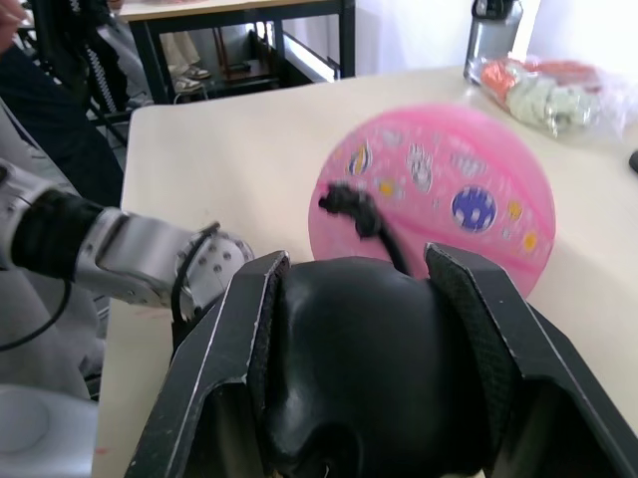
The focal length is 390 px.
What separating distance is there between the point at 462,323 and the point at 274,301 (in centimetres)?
3.7

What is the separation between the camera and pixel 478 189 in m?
0.23

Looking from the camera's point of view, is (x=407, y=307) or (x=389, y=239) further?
(x=389, y=239)

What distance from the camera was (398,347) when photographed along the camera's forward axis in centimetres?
6.8

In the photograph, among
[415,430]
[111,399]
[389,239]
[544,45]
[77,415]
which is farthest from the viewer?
[544,45]

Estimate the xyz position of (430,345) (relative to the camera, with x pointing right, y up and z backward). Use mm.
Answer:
(20, -19, -69)

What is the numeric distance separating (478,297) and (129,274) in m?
0.26

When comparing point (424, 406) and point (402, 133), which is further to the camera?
point (402, 133)

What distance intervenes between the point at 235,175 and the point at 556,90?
495mm

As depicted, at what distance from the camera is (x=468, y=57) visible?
74.9cm

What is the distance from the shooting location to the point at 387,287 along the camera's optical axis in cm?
7.8

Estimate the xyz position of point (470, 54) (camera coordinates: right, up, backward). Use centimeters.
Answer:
(29.1, 35.3, -74.0)

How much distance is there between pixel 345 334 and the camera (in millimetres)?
69

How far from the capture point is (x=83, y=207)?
0.27m

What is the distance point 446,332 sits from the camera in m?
0.07

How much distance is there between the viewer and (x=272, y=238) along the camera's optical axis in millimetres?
426

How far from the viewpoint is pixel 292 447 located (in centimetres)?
6.0

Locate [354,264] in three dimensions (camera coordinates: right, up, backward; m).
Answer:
(0.008, -0.006, -0.085)

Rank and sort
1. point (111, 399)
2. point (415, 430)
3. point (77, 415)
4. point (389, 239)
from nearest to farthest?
point (415, 430) < point (389, 239) < point (111, 399) < point (77, 415)

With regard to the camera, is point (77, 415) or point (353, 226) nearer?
point (353, 226)

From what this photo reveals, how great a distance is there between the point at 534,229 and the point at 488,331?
0.677 ft

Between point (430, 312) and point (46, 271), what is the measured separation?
11.45 inches

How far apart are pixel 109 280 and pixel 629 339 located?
40.2 cm
